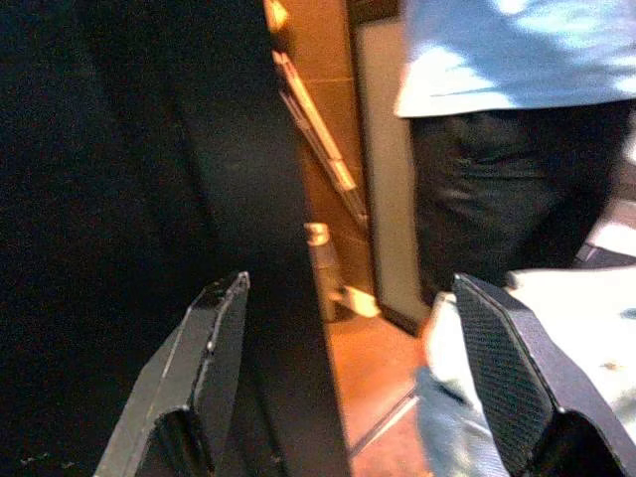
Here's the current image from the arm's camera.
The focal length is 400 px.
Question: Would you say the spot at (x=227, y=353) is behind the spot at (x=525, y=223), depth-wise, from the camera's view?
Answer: No.

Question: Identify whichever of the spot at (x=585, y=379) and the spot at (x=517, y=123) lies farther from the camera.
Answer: The spot at (x=517, y=123).

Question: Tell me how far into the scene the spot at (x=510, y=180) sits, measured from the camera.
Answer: 45.5 centimeters.

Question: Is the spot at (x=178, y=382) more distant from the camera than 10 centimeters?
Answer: No.

